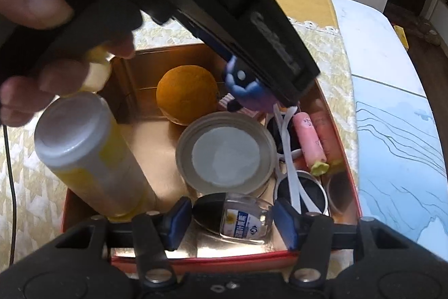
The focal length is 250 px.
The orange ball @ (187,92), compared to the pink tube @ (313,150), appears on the left side in the image.
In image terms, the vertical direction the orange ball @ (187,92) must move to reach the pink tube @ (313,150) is down.
